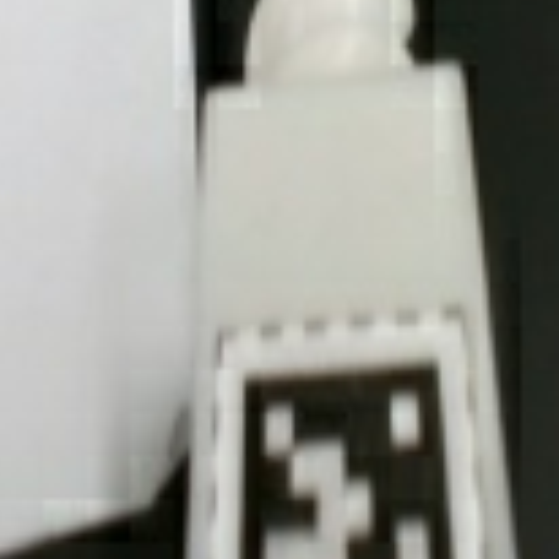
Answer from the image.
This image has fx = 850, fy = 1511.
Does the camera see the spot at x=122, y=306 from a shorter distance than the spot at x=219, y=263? No
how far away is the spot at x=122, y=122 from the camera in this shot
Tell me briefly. Approximately 0.140 m.
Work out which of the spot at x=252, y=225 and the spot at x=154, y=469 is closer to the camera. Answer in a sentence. The spot at x=252, y=225 is closest.
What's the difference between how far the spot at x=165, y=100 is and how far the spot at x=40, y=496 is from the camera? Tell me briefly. Approximately 0.023 m.
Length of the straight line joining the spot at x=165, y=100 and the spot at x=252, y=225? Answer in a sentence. That's roughly 0.053 m.
